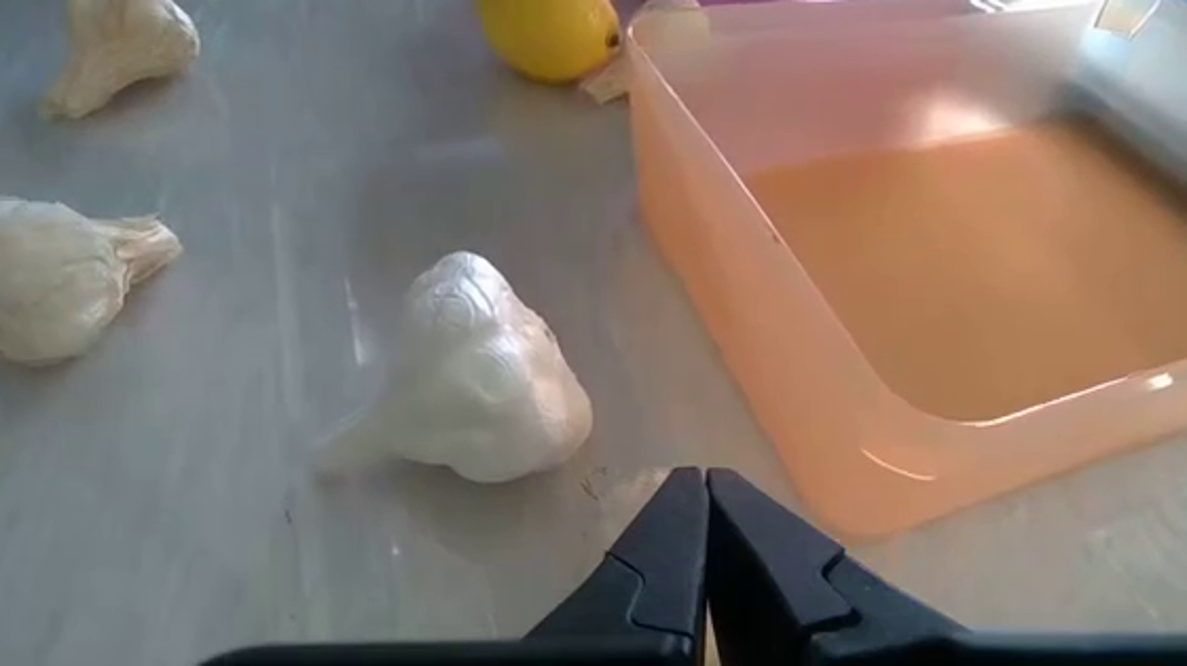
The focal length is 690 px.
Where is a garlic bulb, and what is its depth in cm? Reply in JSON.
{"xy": [468, 390], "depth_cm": 16.1}
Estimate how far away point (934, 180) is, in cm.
30.9
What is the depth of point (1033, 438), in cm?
15.7
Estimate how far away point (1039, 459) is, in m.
0.190
